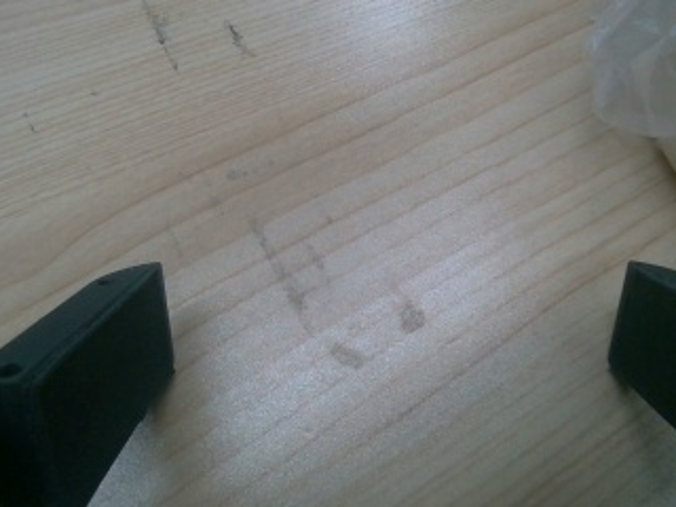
- Using depth, how far is the spot at (x=180, y=472) from the spot at (x=205, y=313) in inches? Return JSON.
- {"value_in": 1.5}
- Check whether the spot at (x=34, y=53) lies at a greater depth than the spot at (x=518, y=389). Return JSON.
- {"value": true}
- Is the spot at (x=315, y=231) less than 2.3 inches away from where the picture was taken? Return JSON.
- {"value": false}
- please estimate depth for the spot at (x=205, y=313)
Report lengths in inches. Return JSON.
- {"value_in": 4.7}
- how far between the spot at (x=491, y=203) and the spot at (x=298, y=322)
Report lengths in inches. Return JSON.
- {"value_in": 2.6}
- At what distance from the camera does the spot at (x=180, y=472) appear in inches? Return JSON.
- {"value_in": 4.1}
